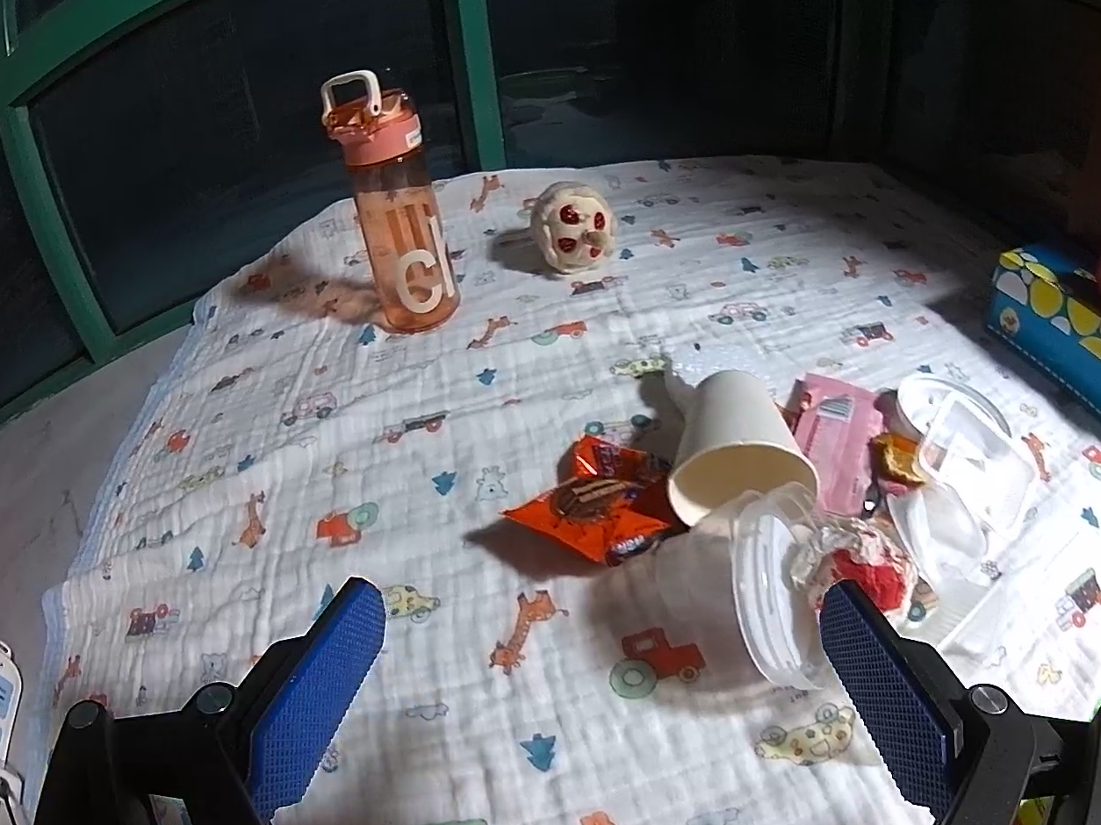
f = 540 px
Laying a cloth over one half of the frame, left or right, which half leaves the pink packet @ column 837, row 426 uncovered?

Left

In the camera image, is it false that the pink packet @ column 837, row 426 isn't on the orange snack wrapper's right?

Yes

